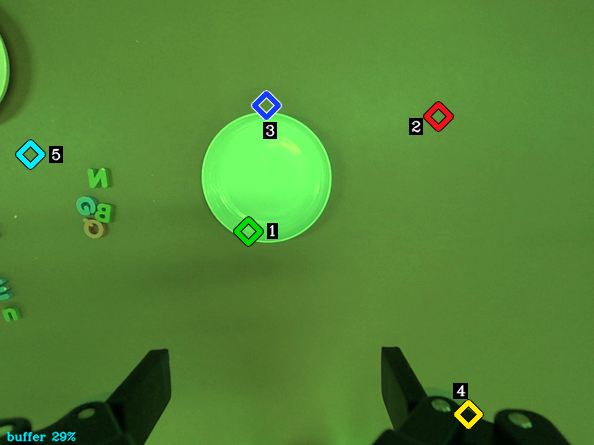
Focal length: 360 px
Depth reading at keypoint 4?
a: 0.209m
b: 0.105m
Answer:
b
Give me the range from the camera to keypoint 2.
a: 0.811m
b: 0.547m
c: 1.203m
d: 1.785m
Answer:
b
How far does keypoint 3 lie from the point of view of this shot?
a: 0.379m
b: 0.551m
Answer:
b
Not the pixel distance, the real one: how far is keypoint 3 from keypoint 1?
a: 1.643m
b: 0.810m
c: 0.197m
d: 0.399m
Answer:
c
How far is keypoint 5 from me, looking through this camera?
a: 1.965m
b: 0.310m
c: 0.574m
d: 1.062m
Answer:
c
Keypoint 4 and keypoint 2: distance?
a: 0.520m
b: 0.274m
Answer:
a
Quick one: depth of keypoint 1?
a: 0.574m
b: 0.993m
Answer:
a
